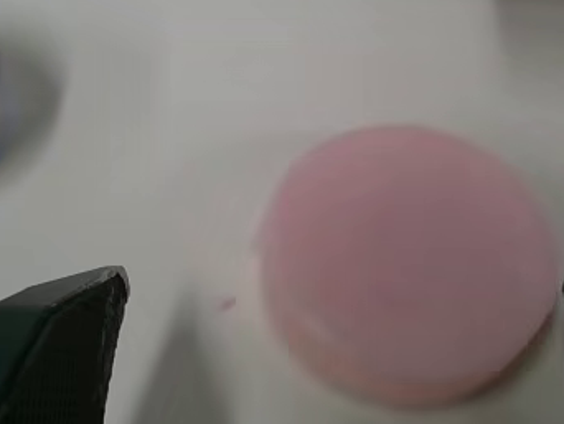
how wide would u say the round pink makeup sponge is
Give it in mm. Number only.
49

Report the depth value at the round pink makeup sponge. Give it in mm. Number only.
110

